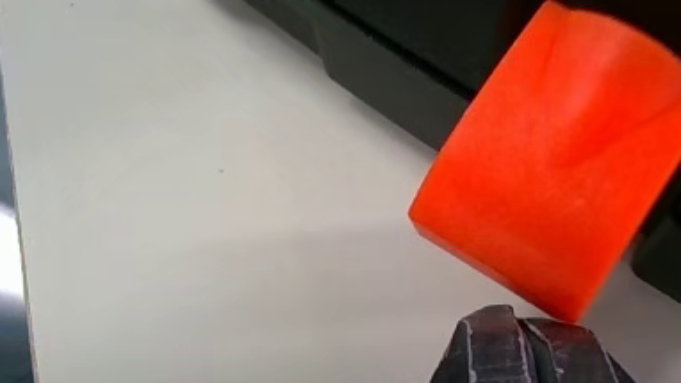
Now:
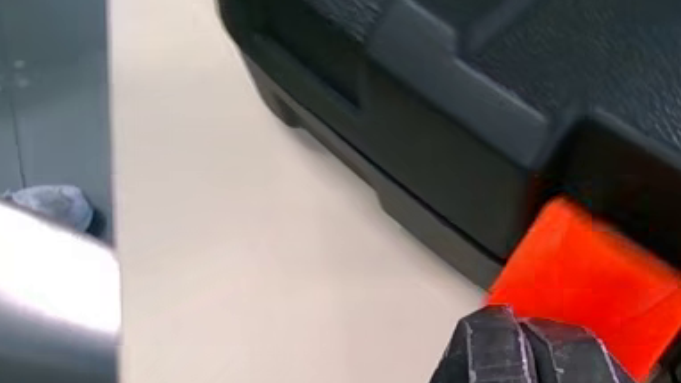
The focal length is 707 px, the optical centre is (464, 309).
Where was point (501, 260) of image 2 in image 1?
[474, 91]
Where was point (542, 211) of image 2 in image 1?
[527, 19]
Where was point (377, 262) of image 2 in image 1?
[322, 140]
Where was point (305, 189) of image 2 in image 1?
[234, 63]
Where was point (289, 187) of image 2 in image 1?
[215, 62]
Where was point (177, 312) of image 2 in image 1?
[89, 197]
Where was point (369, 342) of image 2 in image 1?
[320, 225]
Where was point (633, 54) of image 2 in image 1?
out of view
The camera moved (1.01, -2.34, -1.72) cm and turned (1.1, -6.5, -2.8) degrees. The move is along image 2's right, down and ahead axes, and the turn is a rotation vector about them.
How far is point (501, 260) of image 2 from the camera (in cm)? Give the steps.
Same point in image 1: (474, 91)
Lens distortion: small
Without the rotation = (474, 91) rotated by (-1.1, 6.5, 2.8) degrees = (565, 107)
Parallax in y = 107 − 260 = -153 px
Pixels from centre = 107 − 309 = -202 px
Depth = (focal length × move down − pixels from centre × move ahead) ÷ parallax = (707 × (-2.34) − (-202) × (-1.72)) ÷ (-153) = (-1654.38 − 347.44) ÷ (-153) = -2001.82 ÷ (-153) = 13.1 cm
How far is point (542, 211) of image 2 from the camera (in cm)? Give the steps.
Same point in image 1: (527, 19)
Lens distortion: small
Without the rotation = (527, 19) rotated by (-1.1, 6.5, 2.8) degrees = (622, 35)
Parallax in y = 35 − 211 = -176 px
Pixels from centre = 35 − 309 = -274 px
Depth = (focal length × move down − pixels from centre × move ahead) ÷ parallax = (707 × (-2.34) − (-274) × (-1.72)) ÷ (-176) = (-1654.38 − 471.28) ÷ (-176) = -2125.66 ÷ (-176) = 12.1 cm
